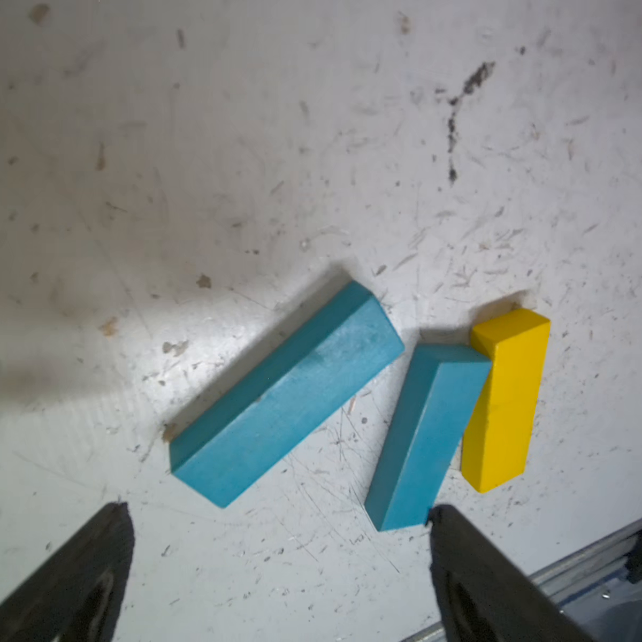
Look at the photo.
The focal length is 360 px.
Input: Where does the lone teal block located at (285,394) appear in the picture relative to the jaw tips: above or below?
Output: Above.
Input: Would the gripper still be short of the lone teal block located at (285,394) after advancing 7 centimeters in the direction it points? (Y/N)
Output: N.
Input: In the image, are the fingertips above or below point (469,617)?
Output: Above.
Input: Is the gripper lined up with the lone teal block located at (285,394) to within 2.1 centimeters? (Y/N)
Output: Y.
